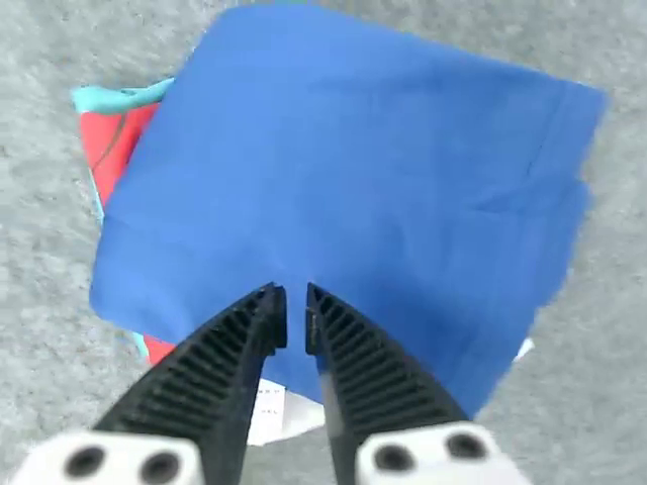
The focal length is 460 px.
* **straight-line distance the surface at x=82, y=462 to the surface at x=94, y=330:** 19.6 cm
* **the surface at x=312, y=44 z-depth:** 20.7 cm
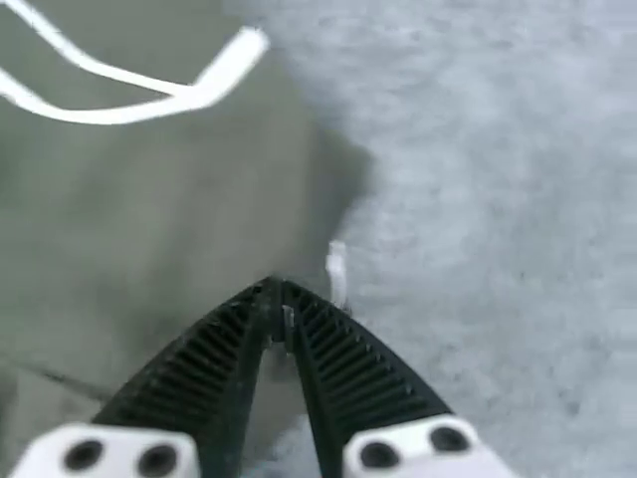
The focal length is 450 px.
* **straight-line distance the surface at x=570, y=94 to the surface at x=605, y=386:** 13.9 cm
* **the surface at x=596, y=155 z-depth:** 16.5 cm
